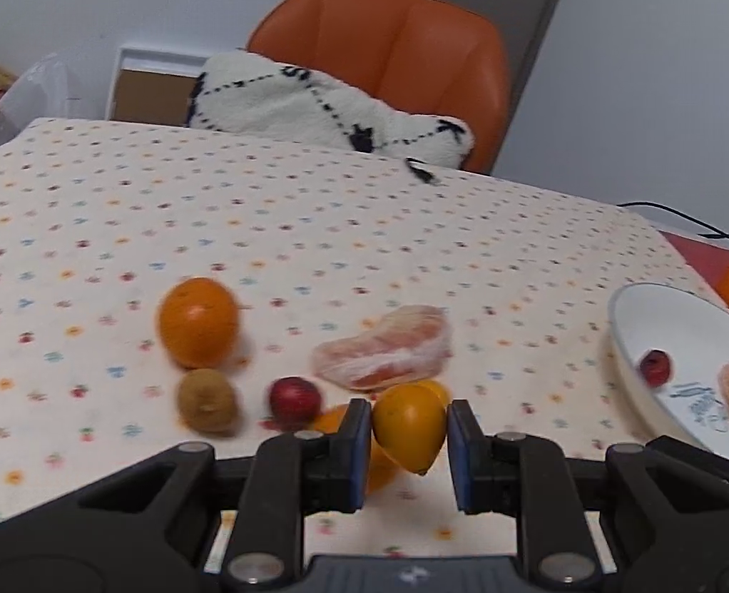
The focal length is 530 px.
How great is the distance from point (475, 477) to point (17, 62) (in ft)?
6.025

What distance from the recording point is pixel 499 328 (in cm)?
33.2

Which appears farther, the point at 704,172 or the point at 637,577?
the point at 704,172

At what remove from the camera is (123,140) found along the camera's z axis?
414mm

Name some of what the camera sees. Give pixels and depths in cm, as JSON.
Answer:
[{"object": "small yellow-orange fruit", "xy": [409, 417], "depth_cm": 14.0}, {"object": "white cushion", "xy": [317, 110], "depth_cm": 80.1}, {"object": "small red fruit", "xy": [293, 398], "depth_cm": 21.7}, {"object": "orange chair", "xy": [409, 46], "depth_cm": 88.2}, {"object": "brown kiwi", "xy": [208, 402], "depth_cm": 20.3}]

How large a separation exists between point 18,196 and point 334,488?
0.332 m

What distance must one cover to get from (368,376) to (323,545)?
0.089 metres

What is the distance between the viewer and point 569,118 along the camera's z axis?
4.857ft

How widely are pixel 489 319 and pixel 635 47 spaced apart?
1.290 metres

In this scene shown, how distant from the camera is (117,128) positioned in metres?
0.431

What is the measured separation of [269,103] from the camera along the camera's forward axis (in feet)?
2.573

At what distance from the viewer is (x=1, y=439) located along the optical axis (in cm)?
17.6

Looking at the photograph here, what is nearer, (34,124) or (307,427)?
(307,427)

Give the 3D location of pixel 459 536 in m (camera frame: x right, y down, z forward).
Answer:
(0.038, 0.100, 0.202)

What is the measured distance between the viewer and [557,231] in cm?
49.5

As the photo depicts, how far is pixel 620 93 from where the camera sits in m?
1.264

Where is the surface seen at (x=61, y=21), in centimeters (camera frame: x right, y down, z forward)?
(-95.6, -83.0, 128.2)

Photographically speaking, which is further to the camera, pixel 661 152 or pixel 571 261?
pixel 661 152
